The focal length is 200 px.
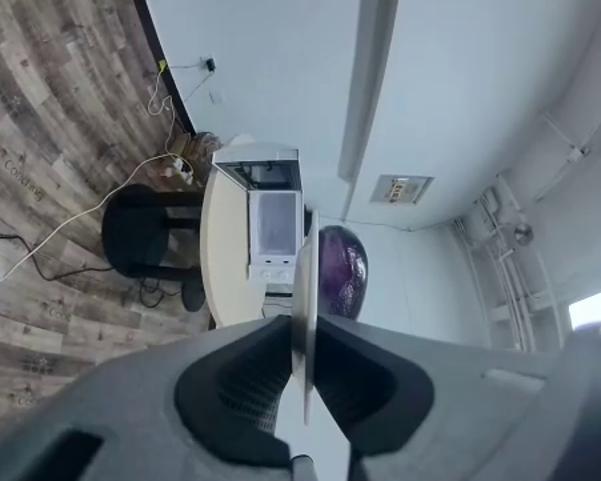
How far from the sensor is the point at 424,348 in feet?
0.215

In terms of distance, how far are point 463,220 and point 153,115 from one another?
3470 mm

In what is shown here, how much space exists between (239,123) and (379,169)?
4.028 ft

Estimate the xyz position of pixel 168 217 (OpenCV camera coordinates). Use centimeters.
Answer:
(-95.5, -14.8, 129.6)

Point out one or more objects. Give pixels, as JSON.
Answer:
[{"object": "eggplant", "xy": [341, 268]}, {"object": "plate", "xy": [301, 281]}]

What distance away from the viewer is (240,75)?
102.4cm

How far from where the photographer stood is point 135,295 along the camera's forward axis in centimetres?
102.9

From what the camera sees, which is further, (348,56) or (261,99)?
(261,99)

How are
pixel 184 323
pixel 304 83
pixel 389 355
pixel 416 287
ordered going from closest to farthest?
1. pixel 389 355
2. pixel 304 83
3. pixel 184 323
4. pixel 416 287

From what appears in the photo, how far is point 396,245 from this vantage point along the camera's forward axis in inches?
94.70

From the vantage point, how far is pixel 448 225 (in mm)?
2468

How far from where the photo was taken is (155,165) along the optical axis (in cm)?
111.8

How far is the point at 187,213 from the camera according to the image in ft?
4.895

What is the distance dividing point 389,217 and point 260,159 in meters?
2.188

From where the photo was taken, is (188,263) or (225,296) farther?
(188,263)

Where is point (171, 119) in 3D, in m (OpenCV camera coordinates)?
(-0.977, -0.890, 1.189)

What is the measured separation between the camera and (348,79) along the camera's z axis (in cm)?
104.3

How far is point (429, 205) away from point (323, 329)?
2.511m
